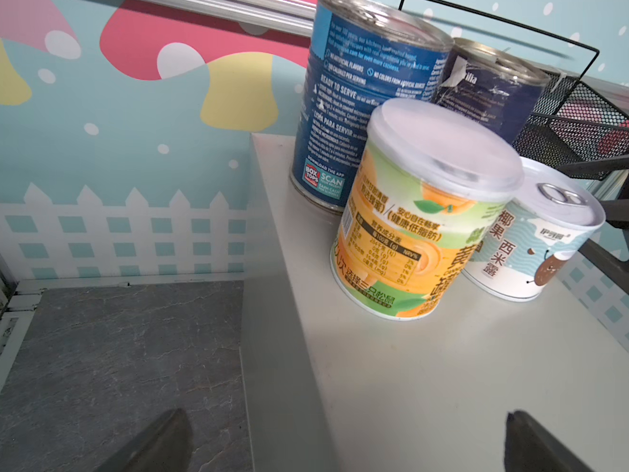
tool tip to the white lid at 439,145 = 4.3 in.
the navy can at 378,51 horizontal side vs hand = Right.
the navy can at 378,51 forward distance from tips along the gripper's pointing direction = 5.1 in.
